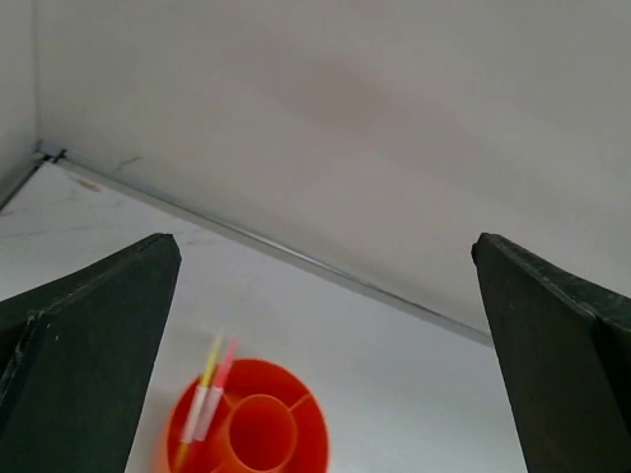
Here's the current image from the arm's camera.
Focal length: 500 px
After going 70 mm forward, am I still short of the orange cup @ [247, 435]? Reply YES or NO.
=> NO
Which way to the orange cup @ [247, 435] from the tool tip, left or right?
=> left
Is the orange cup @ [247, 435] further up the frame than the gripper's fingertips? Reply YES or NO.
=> NO
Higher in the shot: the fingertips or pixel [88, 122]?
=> pixel [88, 122]
